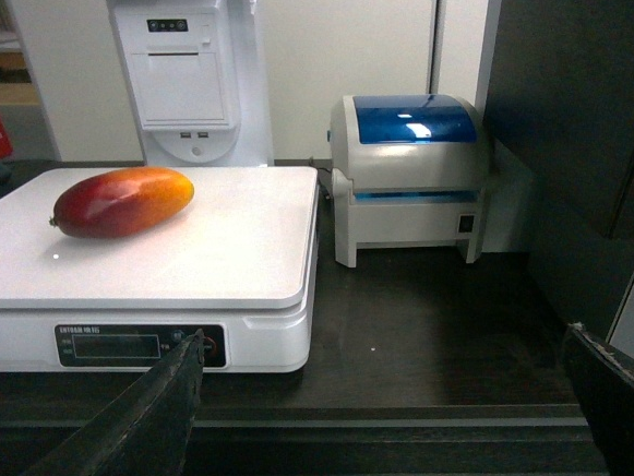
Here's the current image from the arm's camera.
How far is point (554,176) from where the picture was taken, in m? Leave out the unit.
0.311
Depth reading at point (526,366), in m? Leave out the unit.
0.379
Measure how far point (392,335) and point (526,366) are from each other. Answer in m. Leave out the unit.
0.122
Tell me: point (226,419) or point (511,276), which is nearer the camera?
point (226,419)
